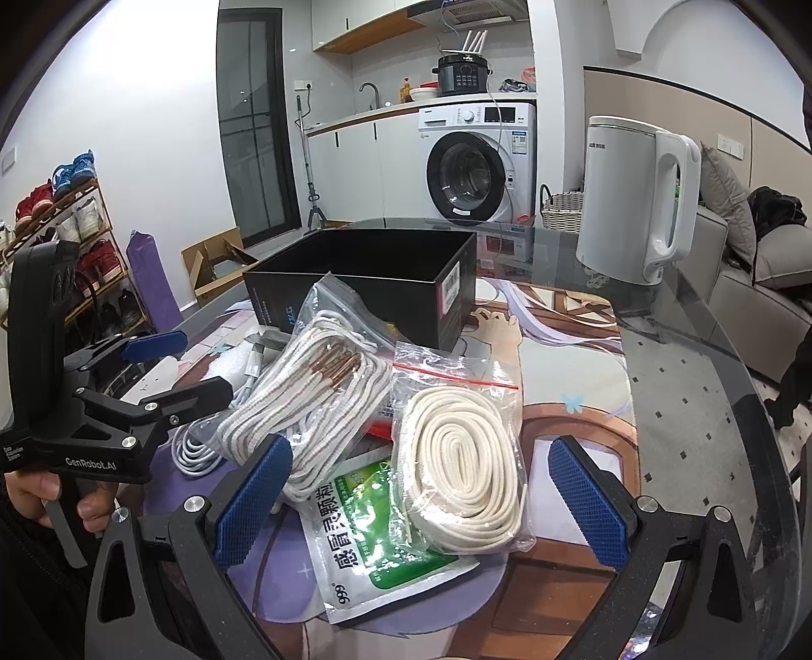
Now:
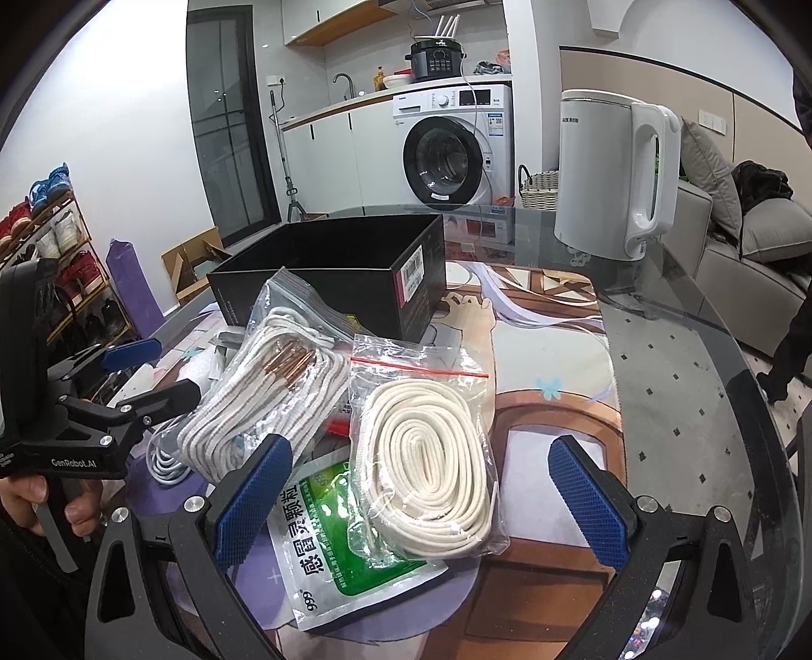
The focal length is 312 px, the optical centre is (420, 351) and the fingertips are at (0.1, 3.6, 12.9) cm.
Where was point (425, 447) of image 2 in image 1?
[462, 450]
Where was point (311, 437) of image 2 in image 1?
[352, 437]
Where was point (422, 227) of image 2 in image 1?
[460, 243]
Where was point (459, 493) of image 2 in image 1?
[492, 494]
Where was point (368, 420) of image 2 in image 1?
[409, 422]
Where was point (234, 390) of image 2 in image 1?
[281, 387]
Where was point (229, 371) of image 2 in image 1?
[275, 368]
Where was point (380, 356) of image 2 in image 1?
[419, 363]
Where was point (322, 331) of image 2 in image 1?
[366, 336]
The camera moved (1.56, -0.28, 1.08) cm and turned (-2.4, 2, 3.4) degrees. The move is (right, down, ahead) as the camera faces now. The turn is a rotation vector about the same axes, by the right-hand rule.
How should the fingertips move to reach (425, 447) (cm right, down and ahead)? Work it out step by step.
Same point in image 1: (462, 450)
Lens distortion: small
Corrected for the turn = (462, 450) rotated by (2.4, -2, -3.4) degrees = (456, 433)
Parallax in x = 456 - 425 = 31 px
Pixels from centre = 456 - 420 = 36 px
Depth = (focal length * move right - pixels from centre * move ahead) / parallax = (312 * 1.56 - 36 * 1.08) / 31 = (486.72 - 38.88) / 31 = 447.84 / 31 = 14.4 cm
Right of the camera = (x - centre x) * depth / focal length = (425 - 420) * 14.4 / 312 = 0.2 cm
Down from the camera = (y - centre y) * depth / focal length = (447 - 351) * 14.4 / 312 = 4.4 cm
From the fingertips = (right, down, depth) - fingertips = (0.2, 4.4, 14.4) - (0.1, 3.6, 12.9) = (0.1, 0.8, 1.5) cm
Is that point where the fingertips would close? maybe
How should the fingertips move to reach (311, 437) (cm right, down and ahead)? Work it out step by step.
Same point in image 1: (352, 437)
Lens distortion: too large to triangulate
Estimated depth ~ 13.7 cm
Right of the camera ~ -5.2 cm
Down from the camera ~ 4.1 cm
From the fingertips = (right, down, depth) - fingertips = (-5.2, 4.1, 13.7) - (0.1, 3.6, 12.9) = (-5.3, 0.5, 0.8) cm
Is that point where the fingertips would close? no
